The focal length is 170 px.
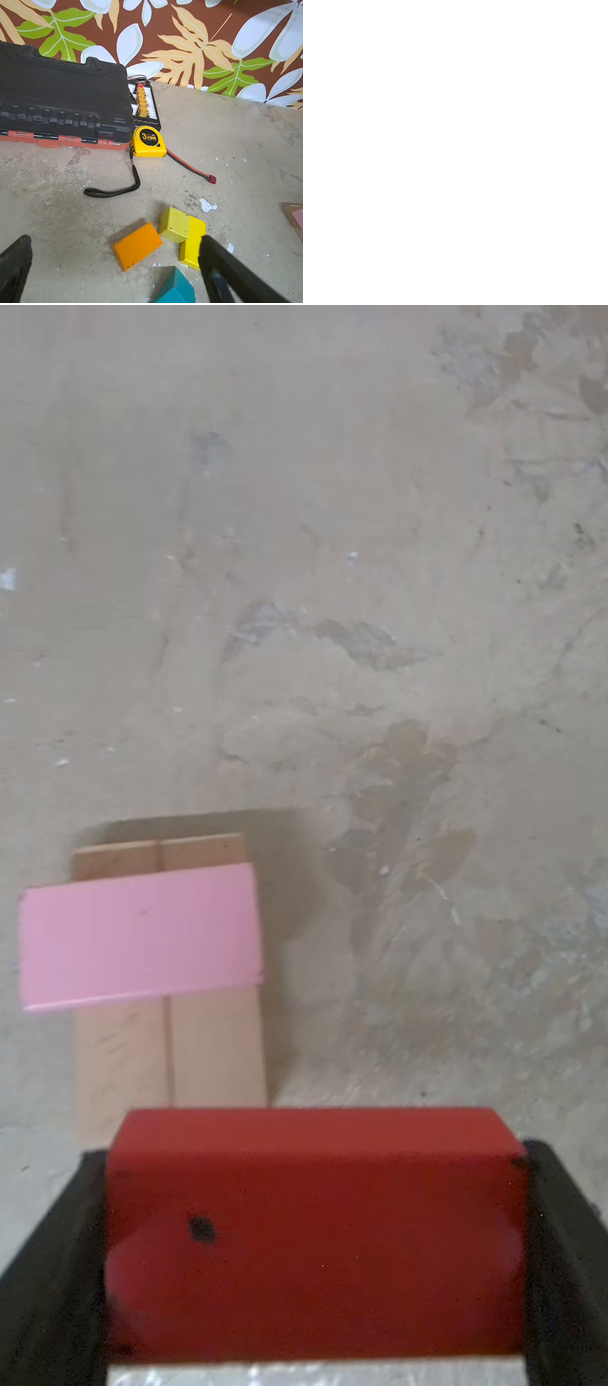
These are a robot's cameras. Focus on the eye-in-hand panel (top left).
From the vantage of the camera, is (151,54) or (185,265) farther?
(151,54)

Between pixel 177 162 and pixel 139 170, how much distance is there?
80mm

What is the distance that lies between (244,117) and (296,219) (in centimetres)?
26.9

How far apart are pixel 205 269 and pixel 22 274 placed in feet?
0.308

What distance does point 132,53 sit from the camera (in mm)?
450

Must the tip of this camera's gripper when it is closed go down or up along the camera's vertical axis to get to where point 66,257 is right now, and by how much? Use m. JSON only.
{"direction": "down", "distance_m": 0.065}

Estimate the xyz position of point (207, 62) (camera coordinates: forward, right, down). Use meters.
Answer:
(0.516, 0.148, -0.233)

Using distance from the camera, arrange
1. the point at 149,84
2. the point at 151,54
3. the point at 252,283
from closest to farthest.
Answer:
1. the point at 252,283
2. the point at 149,84
3. the point at 151,54

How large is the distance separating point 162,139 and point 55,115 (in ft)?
0.601

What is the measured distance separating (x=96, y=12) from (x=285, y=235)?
0.540 meters

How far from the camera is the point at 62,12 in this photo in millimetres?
347

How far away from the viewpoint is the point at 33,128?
208mm

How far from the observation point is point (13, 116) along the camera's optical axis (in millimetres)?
192

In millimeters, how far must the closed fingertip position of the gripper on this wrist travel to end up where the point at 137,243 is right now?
130

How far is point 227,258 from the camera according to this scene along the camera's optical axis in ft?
0.276

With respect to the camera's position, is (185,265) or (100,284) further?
(185,265)

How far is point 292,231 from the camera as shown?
34.3cm

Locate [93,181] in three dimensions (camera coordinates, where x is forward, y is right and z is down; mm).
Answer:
(246, -89, 42)

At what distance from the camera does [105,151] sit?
0.284 meters

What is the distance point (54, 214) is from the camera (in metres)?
0.199

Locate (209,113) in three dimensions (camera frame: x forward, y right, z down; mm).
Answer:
(477, 141, -91)

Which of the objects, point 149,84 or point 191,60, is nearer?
point 149,84

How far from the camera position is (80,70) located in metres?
0.297

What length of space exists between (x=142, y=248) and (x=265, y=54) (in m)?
0.575

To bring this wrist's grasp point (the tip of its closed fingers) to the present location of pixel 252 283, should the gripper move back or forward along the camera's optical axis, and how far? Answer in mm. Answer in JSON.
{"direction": "back", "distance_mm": 20}

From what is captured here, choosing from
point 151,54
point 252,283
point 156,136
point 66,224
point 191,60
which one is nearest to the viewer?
point 252,283

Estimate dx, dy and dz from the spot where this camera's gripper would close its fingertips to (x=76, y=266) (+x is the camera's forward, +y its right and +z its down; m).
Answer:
(0.089, -0.064, 0.073)
